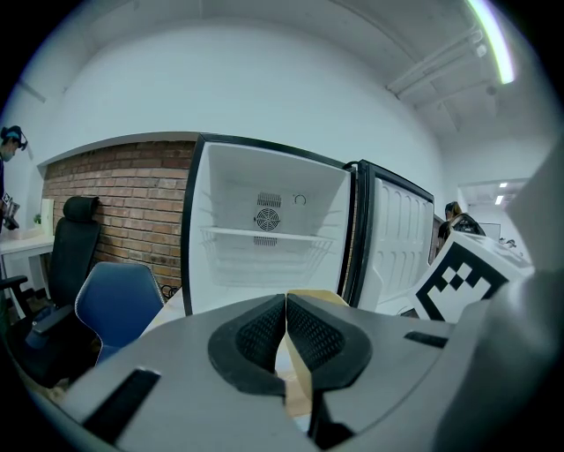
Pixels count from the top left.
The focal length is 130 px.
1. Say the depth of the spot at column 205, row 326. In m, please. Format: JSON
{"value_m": 0.056}
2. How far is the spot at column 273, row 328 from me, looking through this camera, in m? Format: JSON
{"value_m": 0.086}
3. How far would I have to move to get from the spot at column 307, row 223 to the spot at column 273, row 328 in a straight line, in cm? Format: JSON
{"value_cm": 47.8}
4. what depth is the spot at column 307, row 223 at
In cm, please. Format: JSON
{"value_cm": 54.3}
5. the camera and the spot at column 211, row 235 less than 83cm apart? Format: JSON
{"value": true}
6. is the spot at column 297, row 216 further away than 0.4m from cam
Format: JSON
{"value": true}
